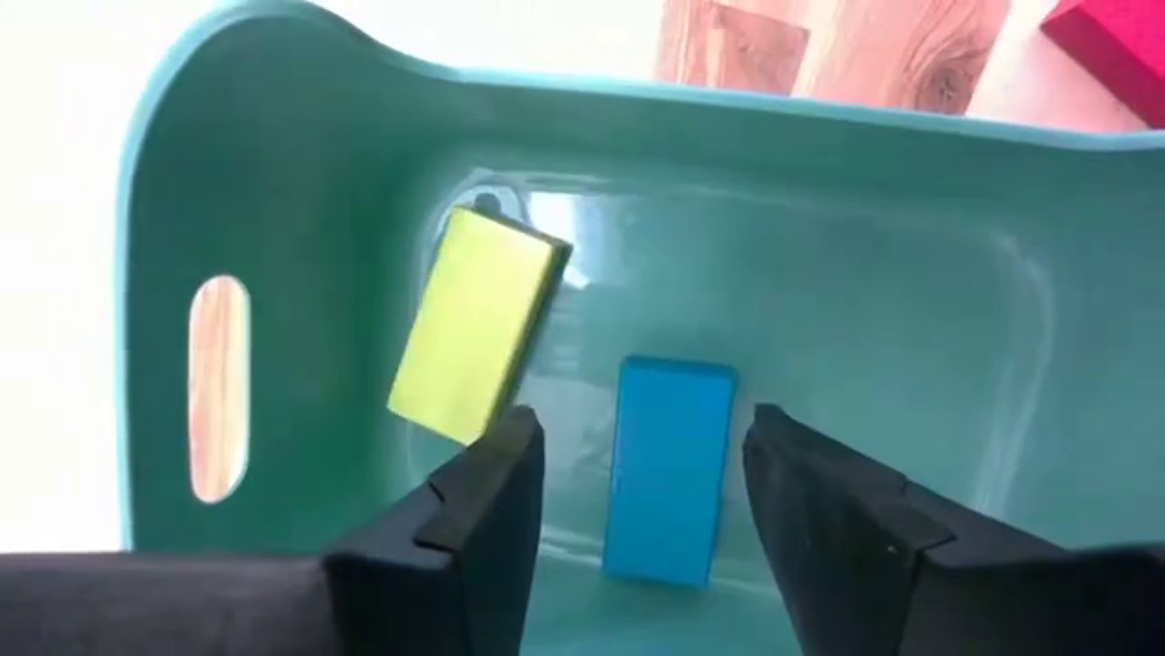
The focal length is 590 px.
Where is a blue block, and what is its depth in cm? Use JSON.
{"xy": [674, 420], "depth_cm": 15.1}
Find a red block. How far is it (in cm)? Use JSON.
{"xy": [1111, 30], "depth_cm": 13.1}
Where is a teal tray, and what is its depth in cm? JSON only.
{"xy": [900, 257], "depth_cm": 15.6}
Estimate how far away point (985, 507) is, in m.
0.166
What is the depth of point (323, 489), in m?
0.156
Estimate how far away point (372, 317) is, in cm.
16.7
